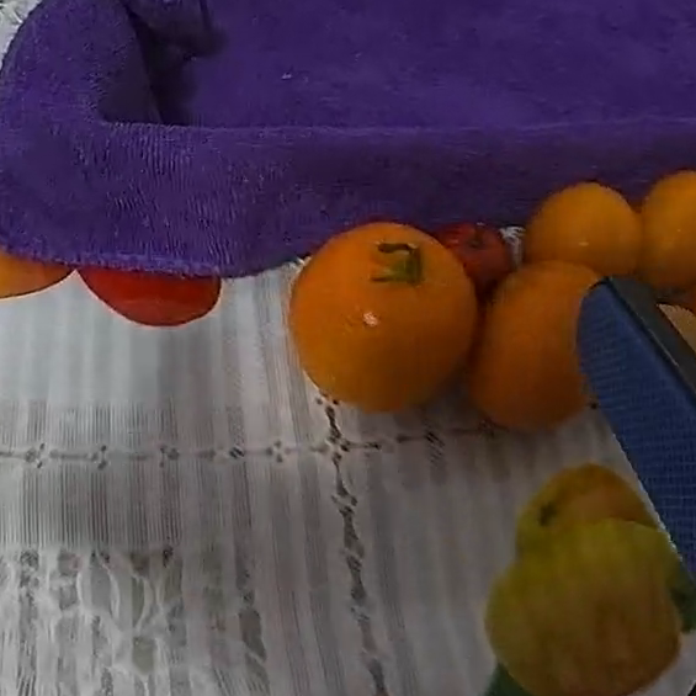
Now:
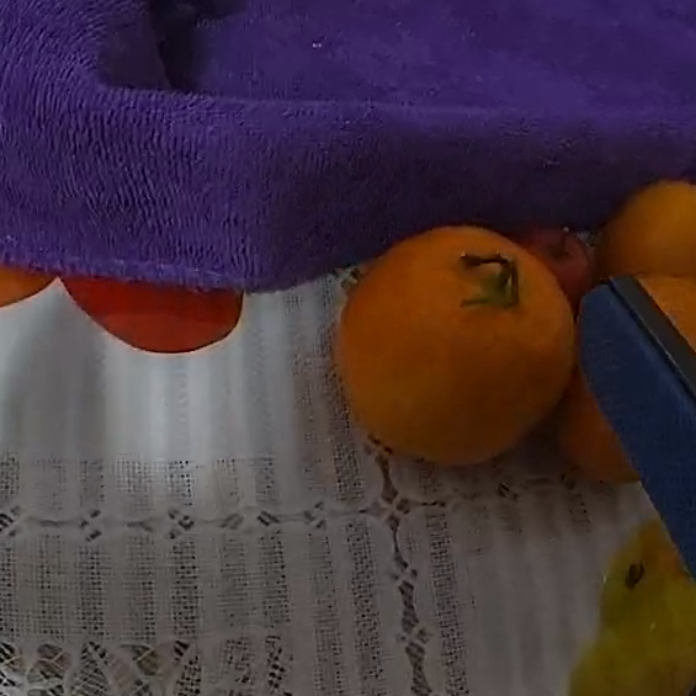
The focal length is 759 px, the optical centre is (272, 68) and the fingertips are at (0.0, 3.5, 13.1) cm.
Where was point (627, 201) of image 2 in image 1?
[546, 202]
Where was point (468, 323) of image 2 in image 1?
[383, 297]
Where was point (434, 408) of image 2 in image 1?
[358, 362]
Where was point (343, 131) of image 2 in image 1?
[287, 151]
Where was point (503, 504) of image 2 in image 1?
[430, 447]
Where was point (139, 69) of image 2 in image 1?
[132, 107]
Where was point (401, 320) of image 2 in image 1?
[331, 296]
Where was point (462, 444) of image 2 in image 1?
[385, 395]
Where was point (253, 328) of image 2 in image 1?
[228, 305]
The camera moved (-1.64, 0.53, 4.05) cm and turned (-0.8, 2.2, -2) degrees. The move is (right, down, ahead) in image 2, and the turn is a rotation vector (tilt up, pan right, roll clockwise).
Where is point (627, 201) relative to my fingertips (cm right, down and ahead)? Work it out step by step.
In image 1: (546, 202)
Lens distortion: too large to triangulate
Depth ≈ 15.8 cm
Right of the camera ≈ 8.1 cm
Down from the camera ≈ 3.0 cm
From the fingertips = (right, down, depth) - fingertips = (8.1, 3.0, 15.8) - (0.0, 3.5, 13.1) = (8.1, -0.5, 2.7) cm
Would the fingertips close on that exact spot? no
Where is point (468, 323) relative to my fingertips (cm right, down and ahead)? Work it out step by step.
In image 1: (383, 297)
Lens distortion: large, but it mostly cancels out here
Without the rotation = (383, 297) rotated by (0.8, -2.2, 2) degrees = (345, 288)
Shift in x = 345 - 468 = -123 px
Pixels from centre = 345 - 272 = 73 px
Depth = (focal length * move right - pixels from centre * move ahead) / shift = (759 * (-1.64) - 73 * 4.05) / (-123) = (-1244.76 - 295.65) / (-123) = -1540.41 / (-123) = 12.5 cm
Right of the camera ≈ 3.5 cm
Down from the camera ≈ 4.5 cm
From the fingertips = (right, down, depth) - fingertips = (3.5, 4.5, 12.5) - (0.0, 3.5, 13.1) = (3.5, 1.0, -0.6) cm
Would the fingertips close on that exact spot? maybe
